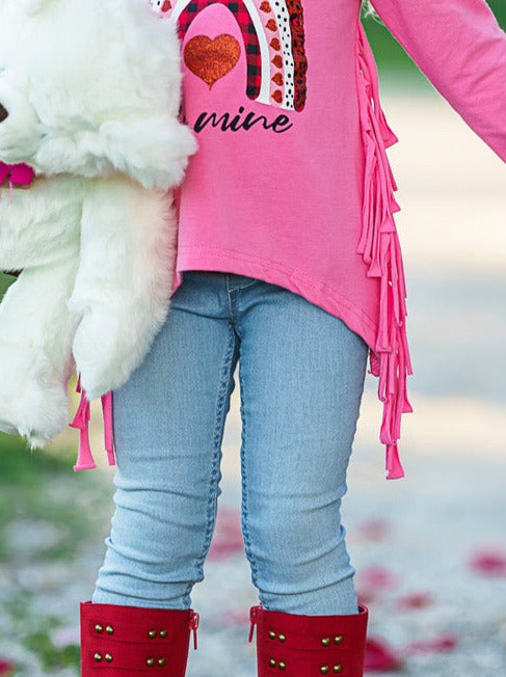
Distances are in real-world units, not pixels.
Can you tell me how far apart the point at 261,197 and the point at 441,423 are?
563cm

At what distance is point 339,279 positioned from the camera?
13.4 feet

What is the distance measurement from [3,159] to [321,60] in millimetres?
396

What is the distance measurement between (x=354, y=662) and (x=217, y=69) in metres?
0.72

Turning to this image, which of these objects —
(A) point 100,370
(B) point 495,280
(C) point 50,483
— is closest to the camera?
(A) point 100,370

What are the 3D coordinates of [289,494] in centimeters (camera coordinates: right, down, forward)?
(4, 18, 408)

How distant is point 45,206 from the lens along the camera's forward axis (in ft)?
13.3

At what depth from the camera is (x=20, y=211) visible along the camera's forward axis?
159 inches

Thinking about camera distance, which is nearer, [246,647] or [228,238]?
[228,238]

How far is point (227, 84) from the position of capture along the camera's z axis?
4.02 m

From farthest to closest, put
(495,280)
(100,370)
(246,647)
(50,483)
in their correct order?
(495,280) > (50,483) > (246,647) > (100,370)

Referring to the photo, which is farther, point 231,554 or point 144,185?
point 231,554

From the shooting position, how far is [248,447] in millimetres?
4162

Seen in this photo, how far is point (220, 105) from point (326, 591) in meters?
0.58

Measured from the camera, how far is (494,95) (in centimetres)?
414

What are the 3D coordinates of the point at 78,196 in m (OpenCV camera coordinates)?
(-0.20, -0.16, 4.07)

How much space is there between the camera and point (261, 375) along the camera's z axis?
4105 mm

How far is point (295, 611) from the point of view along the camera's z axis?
13.7 feet

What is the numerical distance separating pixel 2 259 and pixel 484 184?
40.6 feet

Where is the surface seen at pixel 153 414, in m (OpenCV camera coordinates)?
(-0.11, 0.09, 4.12)

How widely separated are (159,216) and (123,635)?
486 mm

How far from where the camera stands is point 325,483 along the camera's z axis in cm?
410

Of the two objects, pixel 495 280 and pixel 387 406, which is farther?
pixel 495 280
